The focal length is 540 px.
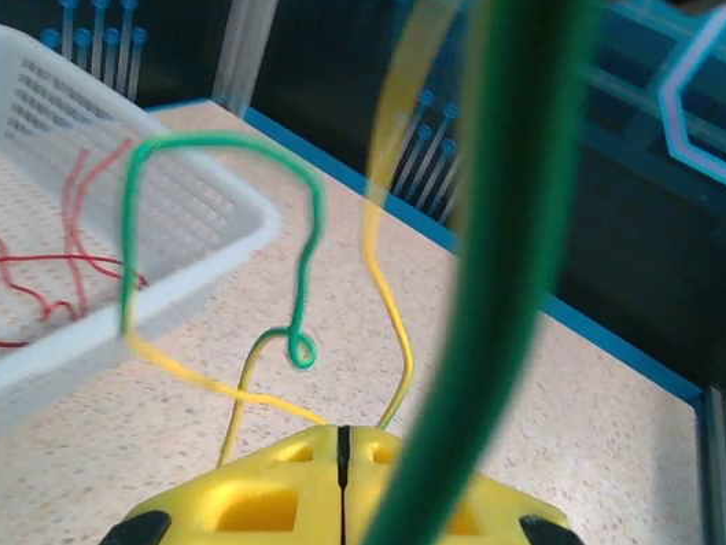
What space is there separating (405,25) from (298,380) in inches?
18.11

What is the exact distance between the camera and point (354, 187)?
0.744 m

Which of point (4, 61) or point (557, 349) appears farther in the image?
point (557, 349)

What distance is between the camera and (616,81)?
56.7cm

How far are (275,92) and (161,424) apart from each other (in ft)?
1.825

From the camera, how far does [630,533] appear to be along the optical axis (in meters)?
0.420

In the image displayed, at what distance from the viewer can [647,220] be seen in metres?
0.606

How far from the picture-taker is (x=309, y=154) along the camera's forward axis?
0.761m

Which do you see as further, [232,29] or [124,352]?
[232,29]

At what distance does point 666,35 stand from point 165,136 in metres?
0.488

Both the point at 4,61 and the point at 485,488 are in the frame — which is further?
the point at 4,61

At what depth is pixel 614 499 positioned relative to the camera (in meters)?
0.441

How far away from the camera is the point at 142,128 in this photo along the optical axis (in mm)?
408

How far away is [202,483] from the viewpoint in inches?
2.75

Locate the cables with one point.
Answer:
[309, 227]

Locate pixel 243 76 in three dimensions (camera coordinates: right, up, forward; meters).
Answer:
(-0.172, 0.282, 0.752)

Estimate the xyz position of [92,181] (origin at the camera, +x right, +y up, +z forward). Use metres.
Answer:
(-0.228, 0.076, 0.436)

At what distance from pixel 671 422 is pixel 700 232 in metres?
0.203
